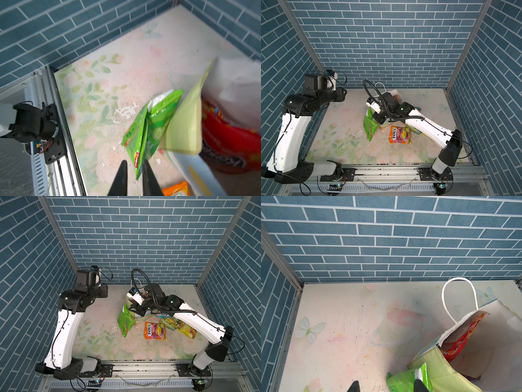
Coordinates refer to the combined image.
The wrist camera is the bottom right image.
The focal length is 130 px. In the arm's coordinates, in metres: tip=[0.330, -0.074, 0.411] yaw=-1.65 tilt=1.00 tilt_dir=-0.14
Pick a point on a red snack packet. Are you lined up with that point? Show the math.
Red snack packet: pixel (461, 342)
Spot straight below the gripper: (374, 387)
Error right in the picture ~ 0.209 m
Error up in the picture ~ 0.091 m
Picture right, in the arm's axes = (cos(yaw), sin(yaw)) = (cos(-1.65), sin(-1.65)) = (-0.079, -0.997)
Picture up, in the arm's axes = (-sin(yaw), cos(yaw)) = (0.997, -0.079)
Move = error right * picture right + error up * picture up = 0.209 * (-0.079, -0.997) + 0.091 * (0.997, -0.079) = (0.074, -0.216) m
New position = tip + move = (0.330, -0.074) + (0.074, -0.216) = (0.404, -0.290) m
Distance to move = sqrt(0.074**2 + (-0.216)**2) = 0.228 m
Lined up (within 0.02 m)? 0.228 >= 0.02, so no
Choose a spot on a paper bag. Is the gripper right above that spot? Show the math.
Paper bag: pixel (507, 344)
Spot straight below the gripper: (374, 387)
Error right in the picture ~ 0.338 m
Error up in the picture ~ 0.091 m
Picture right, in the arm's axes = (cos(yaw), sin(yaw)) = (cos(-1.65), sin(-1.65)) = (-0.079, -0.997)
Picture up, in the arm's axes = (-sin(yaw), cos(yaw)) = (0.997, -0.079)
Move = error right * picture right + error up * picture up = 0.338 * (-0.079, -0.997) + 0.091 * (0.997, -0.079) = (0.064, -0.344) m
New position = tip + move = (0.330, -0.074) + (0.064, -0.344) = (0.394, -0.418) m
Distance to move = sqrt(0.064**2 + (-0.344)**2) = 0.350 m
Lined up (within 0.02 m)? 0.350 >= 0.02, so no
